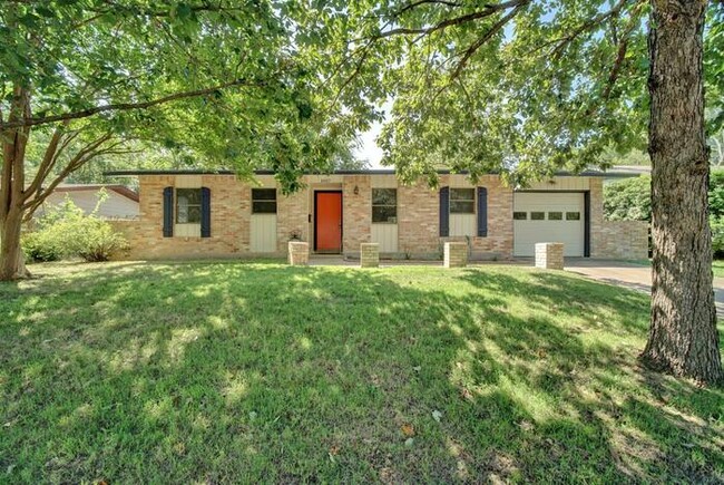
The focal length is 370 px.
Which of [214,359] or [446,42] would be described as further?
[446,42]

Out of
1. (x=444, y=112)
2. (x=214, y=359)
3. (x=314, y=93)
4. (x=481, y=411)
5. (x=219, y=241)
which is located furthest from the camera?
(x=219, y=241)

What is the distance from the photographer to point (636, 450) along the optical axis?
2.53m

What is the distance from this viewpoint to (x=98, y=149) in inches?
360

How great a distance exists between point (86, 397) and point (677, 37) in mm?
5736

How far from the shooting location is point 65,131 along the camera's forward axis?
525 centimetres

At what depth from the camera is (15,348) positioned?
11.9ft

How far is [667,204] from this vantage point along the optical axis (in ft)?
10.7

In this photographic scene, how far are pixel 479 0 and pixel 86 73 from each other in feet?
17.8

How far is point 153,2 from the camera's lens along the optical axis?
3215 millimetres

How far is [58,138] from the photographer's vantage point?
7.23 meters

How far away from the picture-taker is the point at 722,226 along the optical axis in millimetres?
11422

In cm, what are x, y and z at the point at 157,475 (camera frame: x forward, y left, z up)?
(225, 125, -143)

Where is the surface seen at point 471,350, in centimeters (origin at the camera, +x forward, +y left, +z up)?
(377, -113, -111)

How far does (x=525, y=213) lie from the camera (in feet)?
43.5

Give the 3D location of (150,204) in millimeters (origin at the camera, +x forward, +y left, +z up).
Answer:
(12055, 6939, 1245)

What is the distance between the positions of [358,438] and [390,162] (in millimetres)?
5748

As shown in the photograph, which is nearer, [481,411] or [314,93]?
[481,411]

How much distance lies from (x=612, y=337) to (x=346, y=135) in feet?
15.4

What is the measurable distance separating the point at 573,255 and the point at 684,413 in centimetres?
1127

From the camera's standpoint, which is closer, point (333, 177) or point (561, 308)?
point (561, 308)

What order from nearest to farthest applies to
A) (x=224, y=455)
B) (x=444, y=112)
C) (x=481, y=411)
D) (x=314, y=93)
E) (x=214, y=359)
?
1. (x=224, y=455)
2. (x=481, y=411)
3. (x=214, y=359)
4. (x=314, y=93)
5. (x=444, y=112)

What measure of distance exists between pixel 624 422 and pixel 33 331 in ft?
18.8
